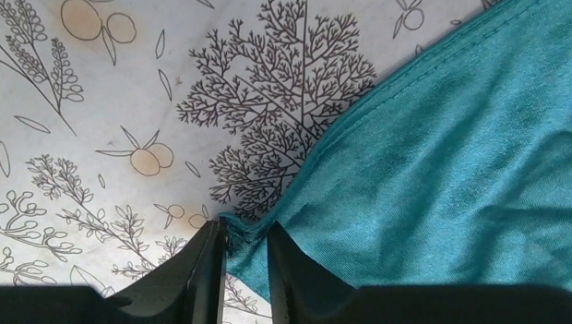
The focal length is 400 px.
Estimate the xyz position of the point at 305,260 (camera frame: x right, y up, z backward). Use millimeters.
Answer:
(5, -25, -100)

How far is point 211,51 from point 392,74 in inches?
2.14

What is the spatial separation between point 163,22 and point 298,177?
0.065 m

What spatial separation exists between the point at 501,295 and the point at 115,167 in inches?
4.81

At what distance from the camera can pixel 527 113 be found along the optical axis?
13.4 centimetres

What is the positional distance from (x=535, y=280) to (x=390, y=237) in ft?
0.238

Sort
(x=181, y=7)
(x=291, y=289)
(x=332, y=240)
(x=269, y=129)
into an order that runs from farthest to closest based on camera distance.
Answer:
1. (x=332, y=240)
2. (x=269, y=129)
3. (x=181, y=7)
4. (x=291, y=289)

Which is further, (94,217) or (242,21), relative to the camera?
(94,217)

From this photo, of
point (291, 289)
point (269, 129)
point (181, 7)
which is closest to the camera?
point (291, 289)

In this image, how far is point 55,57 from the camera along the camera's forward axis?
0.109m

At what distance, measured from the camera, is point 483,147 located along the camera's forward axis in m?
0.139

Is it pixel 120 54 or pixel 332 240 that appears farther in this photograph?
pixel 332 240

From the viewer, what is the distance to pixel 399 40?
118 millimetres

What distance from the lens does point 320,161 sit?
0.445ft

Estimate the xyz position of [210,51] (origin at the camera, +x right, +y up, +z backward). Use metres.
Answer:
(-0.022, 0.032, -0.114)

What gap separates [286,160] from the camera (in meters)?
0.136

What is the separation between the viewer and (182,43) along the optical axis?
112 millimetres

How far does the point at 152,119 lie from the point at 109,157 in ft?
0.070

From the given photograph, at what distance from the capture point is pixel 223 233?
13.7cm

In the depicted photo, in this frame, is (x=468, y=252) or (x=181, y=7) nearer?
(x=181, y=7)

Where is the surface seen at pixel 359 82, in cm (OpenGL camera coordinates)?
(2.2, 2.4, -12.4)

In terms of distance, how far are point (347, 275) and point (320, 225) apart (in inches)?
1.23

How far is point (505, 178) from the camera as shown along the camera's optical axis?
147mm
